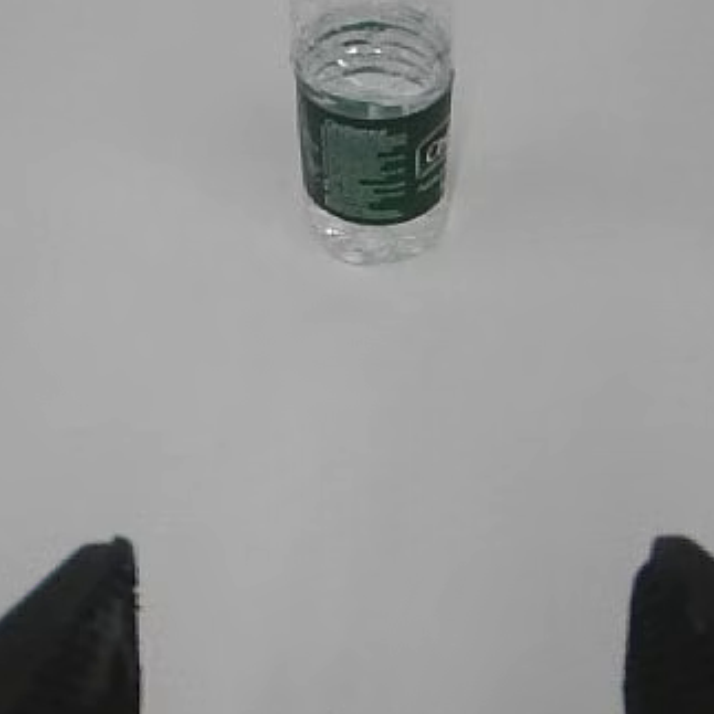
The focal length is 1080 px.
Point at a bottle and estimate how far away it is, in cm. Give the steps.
Pixel: (372, 65)
Edges: (292, 59), (454, 59)
Size in the image = 454 − 292 = 162 px
Physical size ≈ 5.8 cm
Distance from the camera = focal length × physical size ÷ size in the image = 1080 × 5.8 ÷ 162 = 38.7 cm
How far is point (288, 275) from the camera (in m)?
0.450
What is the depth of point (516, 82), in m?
0.523
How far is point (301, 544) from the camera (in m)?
0.377
